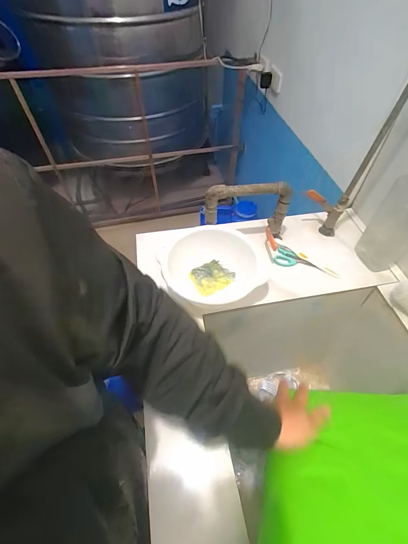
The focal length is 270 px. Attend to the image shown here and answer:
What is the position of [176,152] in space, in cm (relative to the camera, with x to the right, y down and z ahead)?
(-16.2, -72.9, 166.2)

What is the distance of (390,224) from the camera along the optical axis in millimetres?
562

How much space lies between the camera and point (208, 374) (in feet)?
1.048

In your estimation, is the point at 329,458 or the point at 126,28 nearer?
the point at 329,458

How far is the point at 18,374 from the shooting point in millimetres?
158

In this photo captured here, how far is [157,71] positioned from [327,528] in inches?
67.19

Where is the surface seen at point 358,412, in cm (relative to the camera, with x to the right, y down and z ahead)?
(23.7, 21.5, 39.2)

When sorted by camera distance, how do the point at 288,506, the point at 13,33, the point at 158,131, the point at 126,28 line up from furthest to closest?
the point at 13,33, the point at 158,131, the point at 126,28, the point at 288,506

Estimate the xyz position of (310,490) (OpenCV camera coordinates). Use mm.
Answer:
(128, 263, 308)

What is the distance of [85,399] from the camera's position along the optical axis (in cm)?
19.7

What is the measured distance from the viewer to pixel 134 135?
157.9 centimetres

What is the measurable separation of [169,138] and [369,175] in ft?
4.121

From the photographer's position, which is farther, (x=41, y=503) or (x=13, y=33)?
(x=13, y=33)

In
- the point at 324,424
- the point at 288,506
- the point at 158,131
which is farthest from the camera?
the point at 158,131

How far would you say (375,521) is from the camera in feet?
0.875

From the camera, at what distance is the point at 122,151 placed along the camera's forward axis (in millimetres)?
1637

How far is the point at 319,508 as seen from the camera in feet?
0.953

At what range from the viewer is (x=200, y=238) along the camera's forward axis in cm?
59.4

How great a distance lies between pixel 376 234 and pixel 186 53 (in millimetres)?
1548

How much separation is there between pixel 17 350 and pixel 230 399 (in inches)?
9.80

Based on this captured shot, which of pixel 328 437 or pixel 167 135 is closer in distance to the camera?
pixel 328 437

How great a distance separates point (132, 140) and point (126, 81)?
0.284m

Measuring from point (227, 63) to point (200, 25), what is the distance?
10.05 inches
